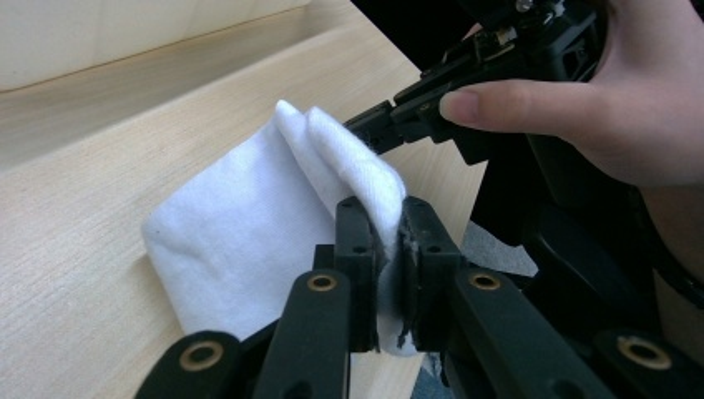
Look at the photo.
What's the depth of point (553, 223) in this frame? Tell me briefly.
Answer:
Maybe 31.7 centimetres.
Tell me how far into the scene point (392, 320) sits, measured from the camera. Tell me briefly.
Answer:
9.1 centimetres from the camera.
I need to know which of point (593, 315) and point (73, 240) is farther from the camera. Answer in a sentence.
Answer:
I'd go with point (593, 315).
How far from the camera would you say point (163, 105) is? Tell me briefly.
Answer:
Somewhere near 18.9 centimetres.
